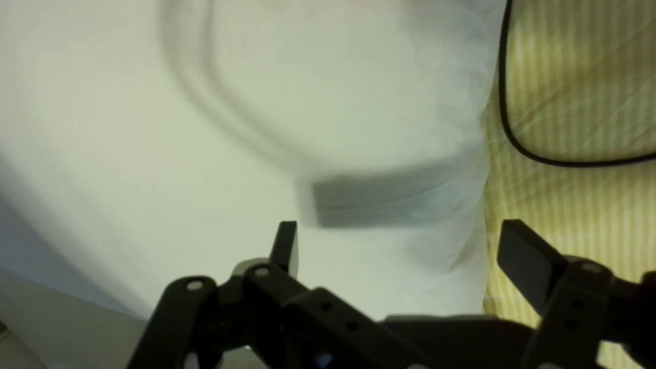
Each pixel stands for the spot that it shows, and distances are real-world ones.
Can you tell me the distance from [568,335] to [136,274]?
1.023ft

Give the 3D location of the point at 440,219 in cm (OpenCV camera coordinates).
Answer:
(5.7, 1.7, 19.4)

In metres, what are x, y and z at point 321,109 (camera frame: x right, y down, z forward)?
(-0.004, -0.036, 0.176)

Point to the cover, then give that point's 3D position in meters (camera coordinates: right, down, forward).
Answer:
(589, 214), at (0.222, 0.025, 0.321)

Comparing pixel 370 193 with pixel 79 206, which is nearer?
pixel 370 193

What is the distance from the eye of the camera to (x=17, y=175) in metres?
0.279

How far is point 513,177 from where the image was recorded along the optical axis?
1.096 ft

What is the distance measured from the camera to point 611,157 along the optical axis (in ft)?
0.959

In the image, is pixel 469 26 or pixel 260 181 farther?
pixel 260 181

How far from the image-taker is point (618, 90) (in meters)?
0.268

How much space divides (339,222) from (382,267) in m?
0.039

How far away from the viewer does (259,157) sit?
0.205 metres

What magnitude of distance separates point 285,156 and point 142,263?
17.4cm

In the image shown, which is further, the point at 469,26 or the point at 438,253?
the point at 438,253

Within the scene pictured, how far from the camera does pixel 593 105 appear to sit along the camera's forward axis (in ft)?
0.913

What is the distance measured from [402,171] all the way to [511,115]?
0.578 ft

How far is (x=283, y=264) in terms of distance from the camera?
0.125 meters

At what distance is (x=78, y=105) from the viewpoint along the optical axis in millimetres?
224
